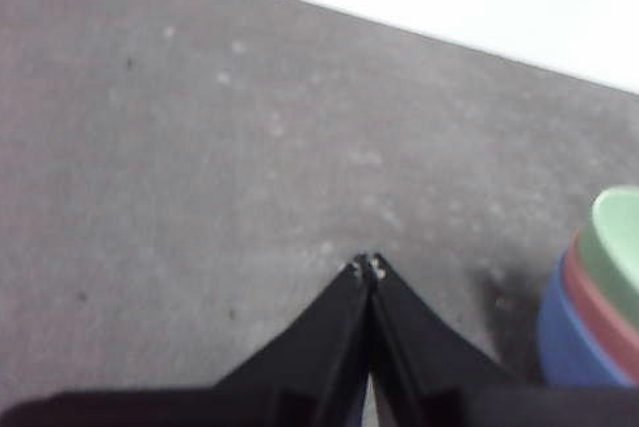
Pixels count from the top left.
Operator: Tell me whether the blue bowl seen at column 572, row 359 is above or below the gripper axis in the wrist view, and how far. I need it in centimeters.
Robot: down by 13.0
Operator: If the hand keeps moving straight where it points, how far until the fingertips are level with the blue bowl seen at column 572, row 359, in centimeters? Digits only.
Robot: 13.0
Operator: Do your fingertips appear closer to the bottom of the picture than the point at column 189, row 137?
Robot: yes
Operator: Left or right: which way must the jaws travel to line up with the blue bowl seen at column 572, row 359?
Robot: right
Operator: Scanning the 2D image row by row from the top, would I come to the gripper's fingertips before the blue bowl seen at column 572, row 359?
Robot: yes
